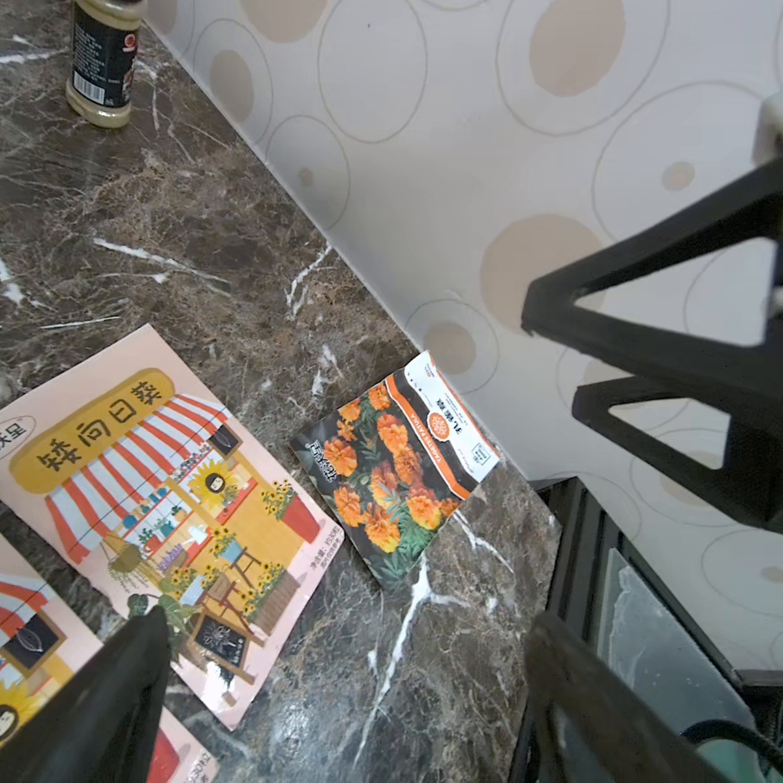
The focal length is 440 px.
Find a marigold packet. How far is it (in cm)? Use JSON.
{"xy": [396, 458], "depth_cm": 33.0}
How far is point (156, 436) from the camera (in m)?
0.238
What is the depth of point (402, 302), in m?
0.469
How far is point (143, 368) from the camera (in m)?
0.251
